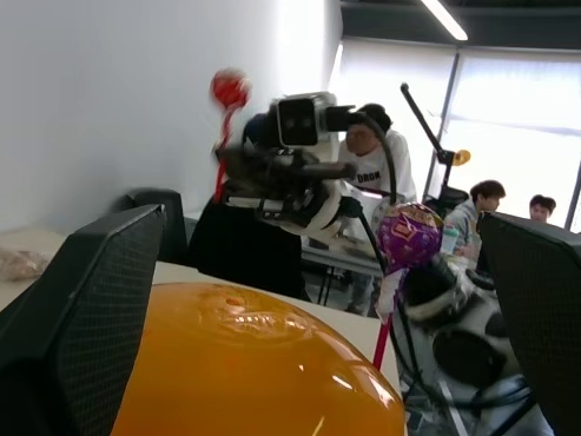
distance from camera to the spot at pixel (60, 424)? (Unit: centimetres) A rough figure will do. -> 6 centimetres
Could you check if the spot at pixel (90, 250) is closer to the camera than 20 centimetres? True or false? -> true
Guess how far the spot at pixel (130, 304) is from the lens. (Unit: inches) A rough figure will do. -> 3 inches
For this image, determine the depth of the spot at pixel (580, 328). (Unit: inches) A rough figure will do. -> 3 inches
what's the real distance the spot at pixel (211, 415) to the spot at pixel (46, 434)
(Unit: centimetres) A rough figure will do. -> 6 centimetres
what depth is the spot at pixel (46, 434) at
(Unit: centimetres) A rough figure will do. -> 6 centimetres
